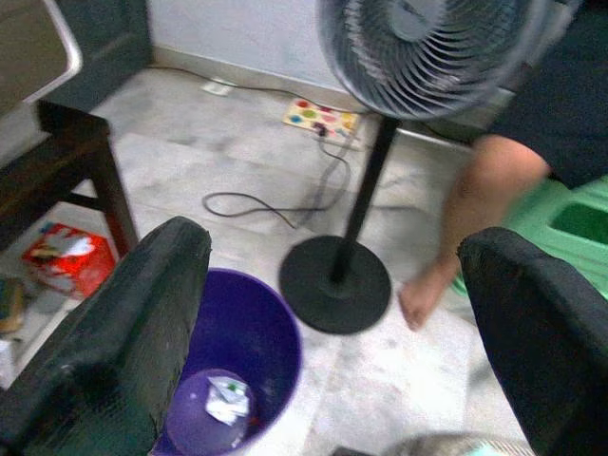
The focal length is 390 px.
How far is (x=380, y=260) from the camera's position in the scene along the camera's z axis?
1.043 meters

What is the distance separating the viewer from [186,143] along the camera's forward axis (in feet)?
4.205

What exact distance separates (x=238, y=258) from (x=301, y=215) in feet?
0.790

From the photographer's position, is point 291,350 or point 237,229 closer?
point 291,350

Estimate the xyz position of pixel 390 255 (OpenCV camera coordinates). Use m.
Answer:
(0.240, 0.080, 1.094)

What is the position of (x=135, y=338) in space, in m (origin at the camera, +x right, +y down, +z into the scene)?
(-0.027, 0.017, 0.061)

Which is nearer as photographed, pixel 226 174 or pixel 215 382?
pixel 215 382

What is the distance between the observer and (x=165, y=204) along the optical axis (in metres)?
1.095

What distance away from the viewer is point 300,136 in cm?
138.9

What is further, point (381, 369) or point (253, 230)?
point (253, 230)

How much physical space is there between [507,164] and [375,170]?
8.65 inches

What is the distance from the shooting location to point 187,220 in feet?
0.309

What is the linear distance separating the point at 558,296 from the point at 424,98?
18.32 inches

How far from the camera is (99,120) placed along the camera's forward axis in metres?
0.630

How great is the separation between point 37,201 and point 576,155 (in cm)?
81.7

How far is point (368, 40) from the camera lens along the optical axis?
49.3 centimetres

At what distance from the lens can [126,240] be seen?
0.815 metres
